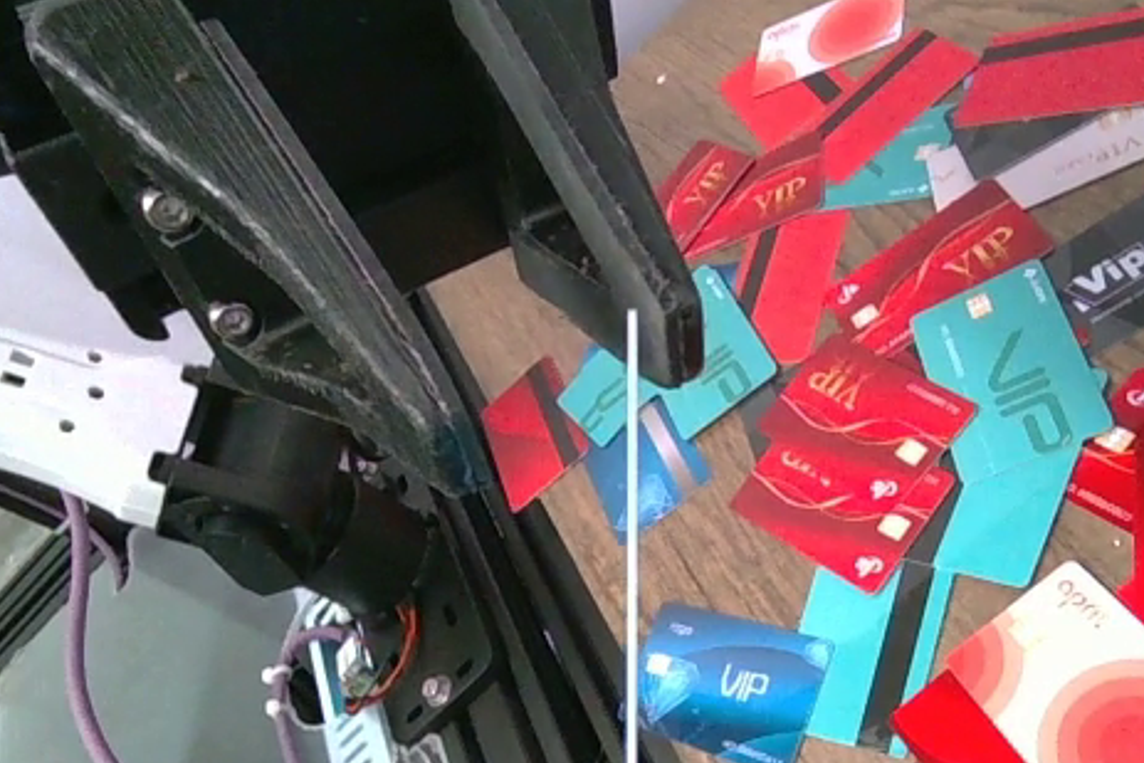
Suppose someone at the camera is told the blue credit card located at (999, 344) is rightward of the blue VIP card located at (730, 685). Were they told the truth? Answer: yes
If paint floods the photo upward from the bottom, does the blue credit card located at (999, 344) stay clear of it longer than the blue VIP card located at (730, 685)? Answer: yes
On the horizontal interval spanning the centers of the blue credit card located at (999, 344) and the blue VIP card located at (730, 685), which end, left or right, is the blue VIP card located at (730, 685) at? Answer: left
